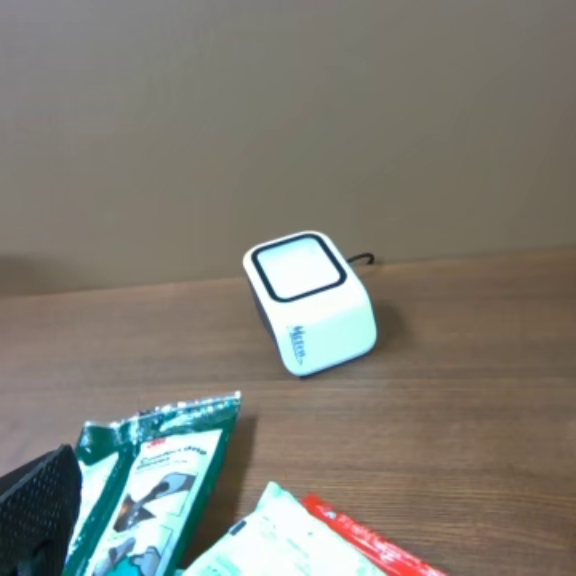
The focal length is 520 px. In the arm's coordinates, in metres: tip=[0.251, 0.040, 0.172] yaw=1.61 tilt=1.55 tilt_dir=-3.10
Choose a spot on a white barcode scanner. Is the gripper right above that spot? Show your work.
White barcode scanner: at (312, 301)
Going straight down, the gripper lands: below the picture
Error right in the picture ~ -0.041 m
Error up in the picture ~ 0.324 m
Picture right, in the arm's axes = (cos(yaw), sin(yaw)) = (cos(1.61), sin(1.61)) = (-0.039, 0.999)
Picture up, in the arm's axes = (-sin(yaw), cos(yaw)) = (-0.999, -0.039)
Move = error right * picture right + error up * picture up = -0.041 * (-0.039, 0.999) + 0.324 * (-0.999, -0.039) = (-0.322, -0.054) m
Target = tip + move = (0.251, 0.040) + (-0.322, -0.054) = (-0.071, -0.014) m
Distance to move = sqrt((-0.322)**2 + (-0.054)**2) = 0.326 m
Lined up (within 0.02 m)? 0.326 >= 0.02, so no
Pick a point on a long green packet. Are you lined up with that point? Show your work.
Long green packet: at (152, 455)
Going straight down, the gripper lands: below the picture
Error right in the picture ~ -0.155 m
Error up in the picture ~ 0.199 m
Picture right, in the arm's axes = (cos(yaw), sin(yaw)) = (cos(1.61), sin(1.61)) = (-0.039, 0.999)
Picture up, in the arm's axes = (-sin(yaw), cos(yaw)) = (-0.999, -0.039)
Move = error right * picture right + error up * picture up = -0.155 * (-0.039, 0.999) + 0.199 * (-0.999, -0.039) = (-0.193, -0.163) m
Target = tip + move = (0.251, 0.040) + (-0.193, -0.163) = (0.058, -0.123) m
Distance to move = sqrt((-0.193)**2 + (-0.163)**2) = 0.253 m
Lined up (within 0.02 m)? 0.253 >= 0.02, so no
